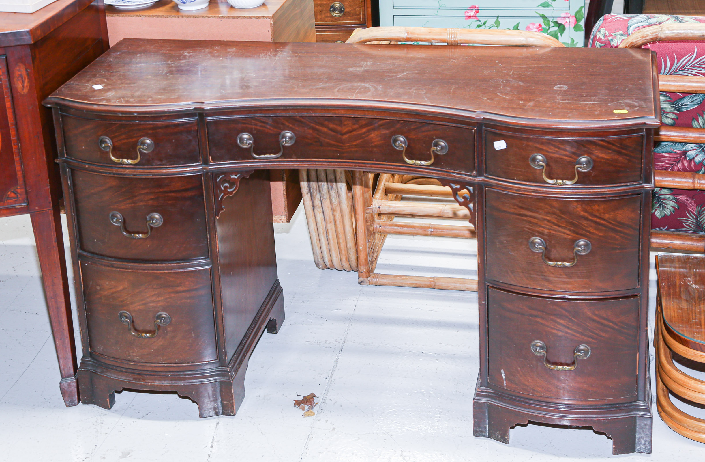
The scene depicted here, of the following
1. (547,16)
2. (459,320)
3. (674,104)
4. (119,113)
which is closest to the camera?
(119,113)

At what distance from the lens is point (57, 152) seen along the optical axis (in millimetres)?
2160

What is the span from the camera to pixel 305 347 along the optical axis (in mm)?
2607

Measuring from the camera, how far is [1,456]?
2.19 meters

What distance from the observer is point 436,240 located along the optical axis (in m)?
3.21

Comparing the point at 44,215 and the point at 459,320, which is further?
the point at 459,320

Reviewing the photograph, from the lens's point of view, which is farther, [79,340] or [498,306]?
[79,340]

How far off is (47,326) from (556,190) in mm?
1845

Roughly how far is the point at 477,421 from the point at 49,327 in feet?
4.99

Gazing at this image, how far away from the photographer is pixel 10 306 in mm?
2895

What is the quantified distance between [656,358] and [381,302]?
3.06 ft

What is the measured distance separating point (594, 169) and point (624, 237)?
7.5 inches

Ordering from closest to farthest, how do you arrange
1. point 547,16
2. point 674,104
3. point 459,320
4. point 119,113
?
point 119,113, point 674,104, point 459,320, point 547,16

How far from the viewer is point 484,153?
1856 millimetres

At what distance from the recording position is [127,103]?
1947 millimetres

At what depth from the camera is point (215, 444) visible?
7.25ft

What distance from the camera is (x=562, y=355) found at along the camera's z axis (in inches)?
79.4

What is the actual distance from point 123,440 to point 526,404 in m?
1.12

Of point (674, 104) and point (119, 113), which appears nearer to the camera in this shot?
point (119, 113)

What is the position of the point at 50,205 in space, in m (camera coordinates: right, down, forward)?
(-0.81, -0.07, 2.15)

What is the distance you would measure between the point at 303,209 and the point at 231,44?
1291 mm

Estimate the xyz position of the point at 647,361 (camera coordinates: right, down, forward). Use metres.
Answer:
(0.75, 0.33, 2.04)

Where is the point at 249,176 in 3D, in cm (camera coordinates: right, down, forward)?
(-31, -16, 239)
